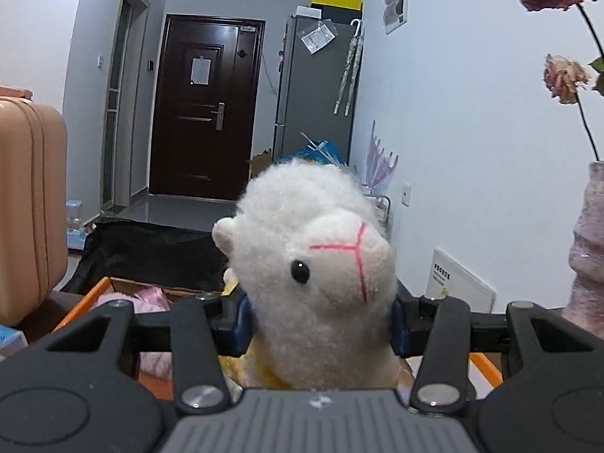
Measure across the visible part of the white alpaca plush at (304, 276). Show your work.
True size ≈ 4.4 cm
Edges: (238, 280), (394, 271)
Size in the image = sqrt((394 - 238)^2 + (280 - 271)^2) = 156 px
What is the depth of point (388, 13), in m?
2.181
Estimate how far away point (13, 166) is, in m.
0.290
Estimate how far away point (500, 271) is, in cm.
103.8
